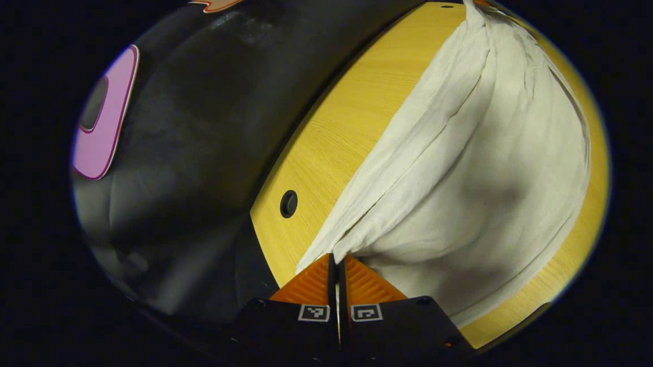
<question>Depth comparison between the yellow wood-grain table near x=339, y=136 and the spot at pixel x=218, y=207: which is farther?</question>
<answer>The spot at pixel x=218, y=207</answer>
<question>Depth comparison between the spot at pixel x=231, y=209 and the spot at pixel x=462, y=136: which is farther?</question>
<answer>The spot at pixel x=231, y=209</answer>
<question>Depth comparison between the spot at pixel x=452, y=265 and the spot at pixel x=256, y=223: which is farther?</question>
<answer>The spot at pixel x=256, y=223</answer>
<question>How far off is the spot at pixel x=325, y=147 from whoever took this picture?</question>
<answer>Approximately 0.305 metres</answer>
<question>Tell me the distance from the viewpoint to the spot at pixel x=219, y=204.</question>
<answer>Approximately 0.348 metres</answer>
<question>dist the yellow wood-grain table near x=339, y=136 to the spot at pixel x=462, y=136?</question>
<answer>Approximately 0.199 metres</answer>
<question>how far is the spot at pixel x=452, y=265 from the spot at pixel x=325, y=147 in real life</question>
<answer>Approximately 0.269 metres</answer>
